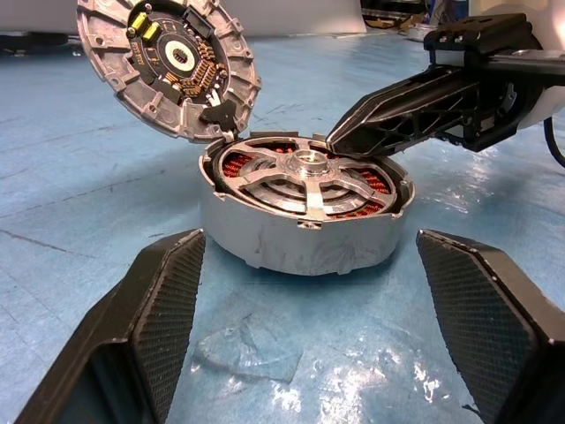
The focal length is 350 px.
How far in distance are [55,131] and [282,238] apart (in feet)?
0.699

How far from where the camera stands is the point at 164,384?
73 mm

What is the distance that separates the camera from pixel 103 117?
0.912 feet

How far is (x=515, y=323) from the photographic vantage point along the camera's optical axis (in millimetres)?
63

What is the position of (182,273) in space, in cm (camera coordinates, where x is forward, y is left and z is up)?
(8.7, 2.5, -1.5)

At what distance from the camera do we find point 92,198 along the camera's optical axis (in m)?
0.176

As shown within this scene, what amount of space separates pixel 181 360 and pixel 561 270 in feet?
0.593

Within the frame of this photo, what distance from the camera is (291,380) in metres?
0.105

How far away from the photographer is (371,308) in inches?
5.24

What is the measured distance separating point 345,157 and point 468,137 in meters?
0.065

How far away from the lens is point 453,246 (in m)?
0.087

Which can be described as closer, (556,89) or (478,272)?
(478,272)

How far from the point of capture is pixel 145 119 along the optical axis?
0.146 meters

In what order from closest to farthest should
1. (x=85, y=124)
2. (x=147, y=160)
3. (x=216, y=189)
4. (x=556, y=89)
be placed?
(x=216, y=189)
(x=556, y=89)
(x=147, y=160)
(x=85, y=124)

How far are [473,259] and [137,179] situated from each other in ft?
0.579

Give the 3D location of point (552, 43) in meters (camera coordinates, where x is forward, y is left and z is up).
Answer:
(0.155, -0.122, 0.078)

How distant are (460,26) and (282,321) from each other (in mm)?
160

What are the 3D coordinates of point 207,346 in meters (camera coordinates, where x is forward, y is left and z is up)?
(0.111, 0.024, -0.042)

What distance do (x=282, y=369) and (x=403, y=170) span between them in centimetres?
10.6

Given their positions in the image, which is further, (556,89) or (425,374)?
(556,89)

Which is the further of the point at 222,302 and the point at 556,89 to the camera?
the point at 556,89

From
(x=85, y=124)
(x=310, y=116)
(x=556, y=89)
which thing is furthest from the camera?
(x=310, y=116)

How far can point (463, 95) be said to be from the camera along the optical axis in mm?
160
